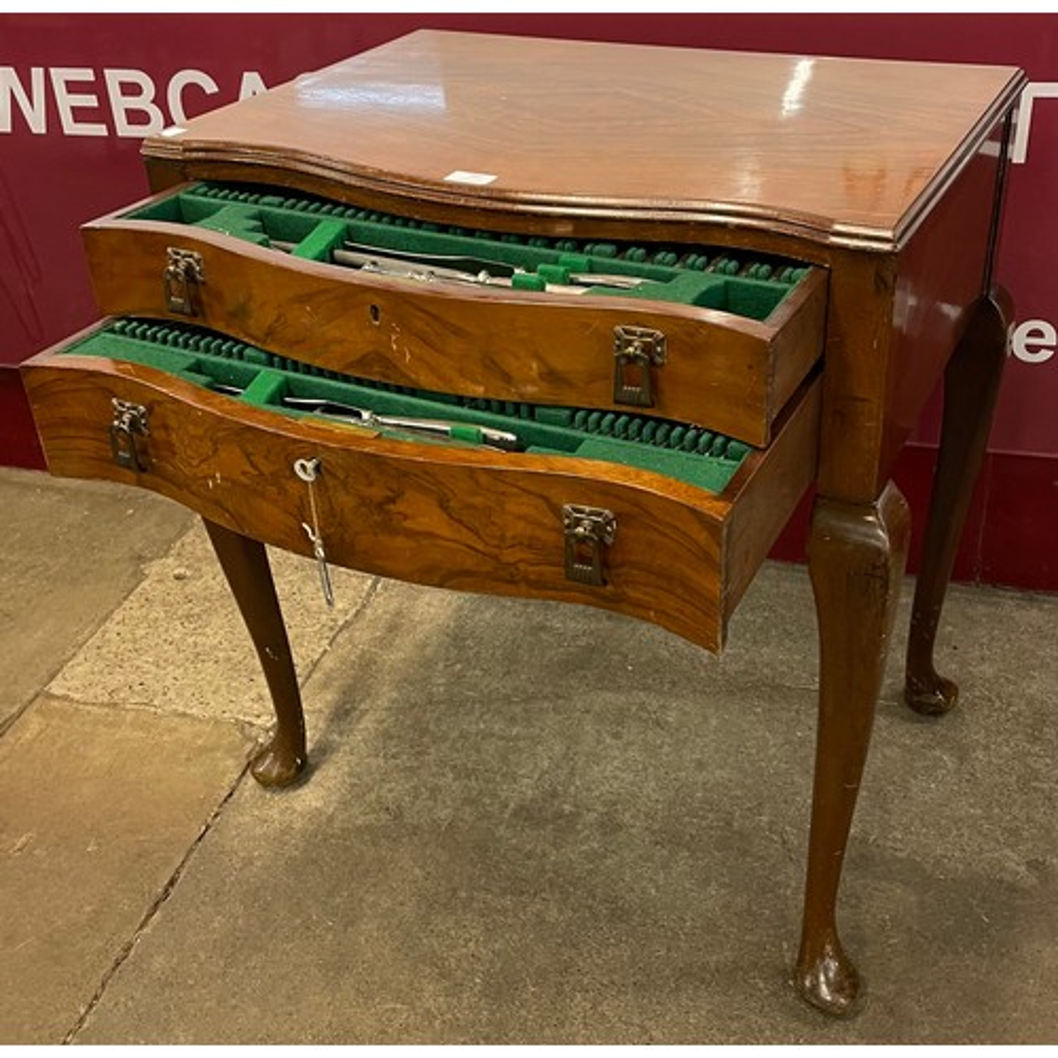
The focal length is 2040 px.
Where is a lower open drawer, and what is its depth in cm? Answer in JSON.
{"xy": [430, 485], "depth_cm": 160.3}
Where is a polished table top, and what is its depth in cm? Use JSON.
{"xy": [627, 132], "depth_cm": 182.6}
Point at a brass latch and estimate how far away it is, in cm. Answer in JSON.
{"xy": [587, 542], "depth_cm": 155.7}
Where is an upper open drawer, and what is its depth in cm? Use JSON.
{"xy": [472, 305], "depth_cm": 159.4}
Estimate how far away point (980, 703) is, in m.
2.282
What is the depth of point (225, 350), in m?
1.786
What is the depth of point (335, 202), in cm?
184.5
